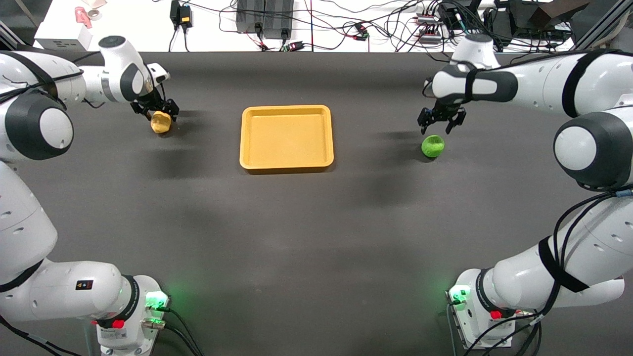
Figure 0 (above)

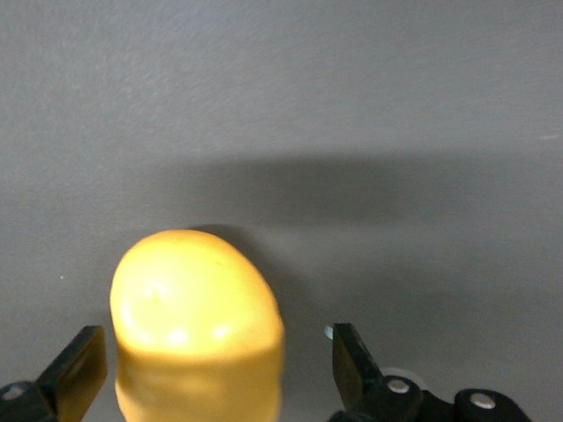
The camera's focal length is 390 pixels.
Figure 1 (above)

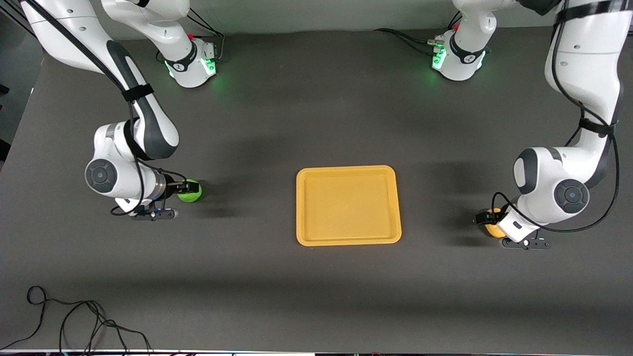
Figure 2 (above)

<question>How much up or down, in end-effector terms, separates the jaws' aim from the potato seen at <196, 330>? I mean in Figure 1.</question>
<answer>The potato seen at <196, 330> is 0.9 in up.</answer>
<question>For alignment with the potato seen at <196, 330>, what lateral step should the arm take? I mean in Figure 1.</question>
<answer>It's 0.2 in to the left.</answer>
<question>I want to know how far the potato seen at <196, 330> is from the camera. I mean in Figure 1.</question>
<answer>It's 5.0 in away.</answer>
